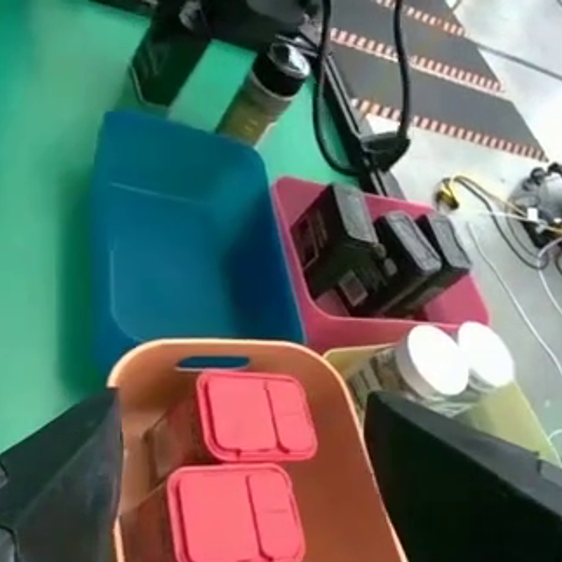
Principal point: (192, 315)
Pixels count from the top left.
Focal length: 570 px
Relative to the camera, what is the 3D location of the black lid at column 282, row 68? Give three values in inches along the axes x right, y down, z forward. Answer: (2.6, -7.8, 17.8)
